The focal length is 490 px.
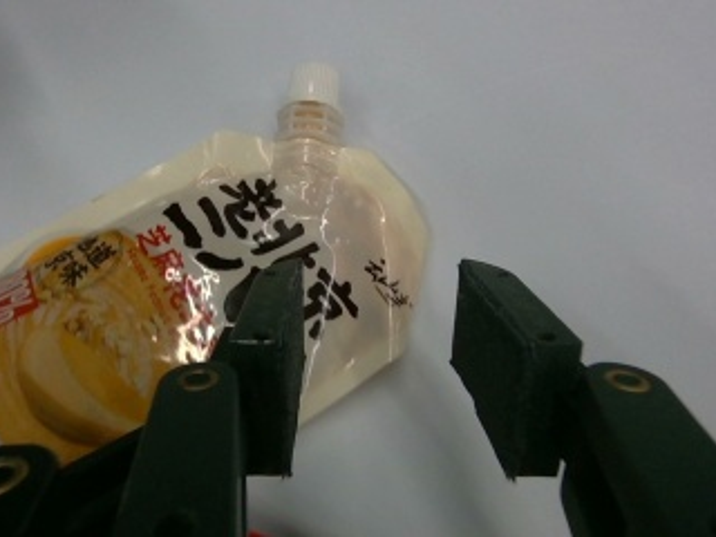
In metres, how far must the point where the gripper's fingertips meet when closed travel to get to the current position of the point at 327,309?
0.028

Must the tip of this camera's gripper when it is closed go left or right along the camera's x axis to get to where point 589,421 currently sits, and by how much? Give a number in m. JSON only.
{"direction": "right", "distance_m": 0.026}

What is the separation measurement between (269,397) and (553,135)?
146 millimetres

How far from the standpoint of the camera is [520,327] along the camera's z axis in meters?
0.074

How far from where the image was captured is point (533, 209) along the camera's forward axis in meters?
0.160

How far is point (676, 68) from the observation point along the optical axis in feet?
0.616

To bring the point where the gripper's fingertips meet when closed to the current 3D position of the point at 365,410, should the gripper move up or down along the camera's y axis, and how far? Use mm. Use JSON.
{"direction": "down", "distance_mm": 32}

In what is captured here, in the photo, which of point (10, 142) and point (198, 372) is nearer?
point (198, 372)

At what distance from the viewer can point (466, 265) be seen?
9.6 centimetres

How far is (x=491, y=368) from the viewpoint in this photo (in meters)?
0.082

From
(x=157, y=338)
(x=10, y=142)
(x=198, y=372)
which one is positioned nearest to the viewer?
(x=198, y=372)

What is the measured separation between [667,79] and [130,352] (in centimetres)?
20.7

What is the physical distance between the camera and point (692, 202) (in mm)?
163

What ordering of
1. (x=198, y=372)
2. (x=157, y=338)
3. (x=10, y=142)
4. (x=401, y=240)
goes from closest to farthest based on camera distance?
(x=198, y=372) → (x=157, y=338) → (x=401, y=240) → (x=10, y=142)

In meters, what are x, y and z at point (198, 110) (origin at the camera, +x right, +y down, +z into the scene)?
(-0.058, -0.057, 0.174)

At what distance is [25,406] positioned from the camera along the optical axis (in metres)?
0.112

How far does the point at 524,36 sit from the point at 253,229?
0.440 feet

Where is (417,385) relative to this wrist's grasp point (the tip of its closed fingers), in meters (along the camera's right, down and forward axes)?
(0.012, 0.026, 0.023)

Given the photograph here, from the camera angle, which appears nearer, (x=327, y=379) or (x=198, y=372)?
(x=198, y=372)

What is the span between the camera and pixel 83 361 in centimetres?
11.7

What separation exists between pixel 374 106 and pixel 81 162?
105mm

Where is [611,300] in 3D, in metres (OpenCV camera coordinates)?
(0.076, 0.010, 0.148)

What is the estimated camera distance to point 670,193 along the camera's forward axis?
16.4cm

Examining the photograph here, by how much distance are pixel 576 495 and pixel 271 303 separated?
5.4 cm

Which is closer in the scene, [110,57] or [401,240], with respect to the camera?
[401,240]

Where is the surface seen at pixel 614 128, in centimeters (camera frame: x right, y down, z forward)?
(9.1, -5.0, 17.5)

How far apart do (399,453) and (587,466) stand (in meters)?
0.070
